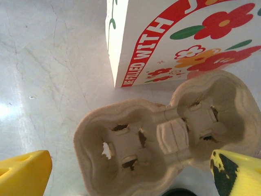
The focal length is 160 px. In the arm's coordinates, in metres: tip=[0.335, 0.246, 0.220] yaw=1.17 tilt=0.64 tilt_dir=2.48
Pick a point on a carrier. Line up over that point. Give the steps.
Carrier: pixel (163, 135)
Going straight down, the gripper lands at: (113, 140)
Error right in the picture: about 0.051 m
Error up in the picture: about 0.008 m
Picture right, in the arm's axes = (cos(yaw), sin(yaw)) = (cos(1.17), sin(1.17)) = (0.390, 0.921)
Picture up, in the arm's axes = (-sin(yaw), cos(yaw)) = (-0.921, 0.390)
Move = error right * picture right + error up * picture up = 0.051 * (0.390, 0.921) + 0.008 * (-0.921, 0.390) = (0.013, 0.050) m
Target = tip + move = (0.335, 0.246) + (0.013, 0.050) = (0.348, 0.296) m
Distance to move = sqrt(0.013^2 + 0.050^2) = 0.052 m
Lined up already (within 0.02 m)? 0.052 >= 0.02, so no
